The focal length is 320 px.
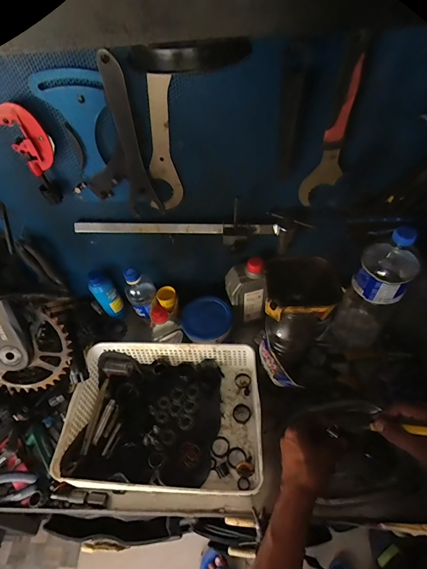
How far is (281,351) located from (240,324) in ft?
0.79

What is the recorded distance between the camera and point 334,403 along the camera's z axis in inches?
24.08

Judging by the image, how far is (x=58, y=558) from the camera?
1.17 m

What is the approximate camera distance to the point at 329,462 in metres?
0.47

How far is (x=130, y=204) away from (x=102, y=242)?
5.34 inches

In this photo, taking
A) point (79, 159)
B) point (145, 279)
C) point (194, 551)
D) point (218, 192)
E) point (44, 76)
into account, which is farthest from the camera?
point (194, 551)

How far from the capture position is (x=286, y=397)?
0.62 metres

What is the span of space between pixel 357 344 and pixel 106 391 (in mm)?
521

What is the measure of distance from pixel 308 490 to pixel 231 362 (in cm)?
27.8

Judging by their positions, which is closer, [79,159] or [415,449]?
[415,449]

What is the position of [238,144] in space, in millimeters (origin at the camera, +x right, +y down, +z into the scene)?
(42, -232, 537)

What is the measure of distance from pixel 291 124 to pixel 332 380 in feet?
1.56

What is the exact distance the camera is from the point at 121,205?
55.6 cm

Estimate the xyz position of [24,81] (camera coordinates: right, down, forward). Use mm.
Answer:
(-250, -268, 429)

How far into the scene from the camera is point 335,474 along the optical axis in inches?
21.62

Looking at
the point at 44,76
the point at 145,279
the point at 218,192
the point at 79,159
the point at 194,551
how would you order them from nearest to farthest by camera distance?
the point at 44,76
the point at 79,159
the point at 218,192
the point at 145,279
the point at 194,551

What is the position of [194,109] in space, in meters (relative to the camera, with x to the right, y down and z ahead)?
(-0.032, -0.289, 0.535)

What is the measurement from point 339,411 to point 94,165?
601mm

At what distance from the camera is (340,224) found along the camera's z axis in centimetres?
55.8

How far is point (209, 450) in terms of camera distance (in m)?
0.58

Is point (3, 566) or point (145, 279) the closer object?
point (145, 279)

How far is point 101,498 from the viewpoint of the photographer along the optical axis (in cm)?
53.5

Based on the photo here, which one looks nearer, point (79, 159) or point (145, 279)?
point (79, 159)
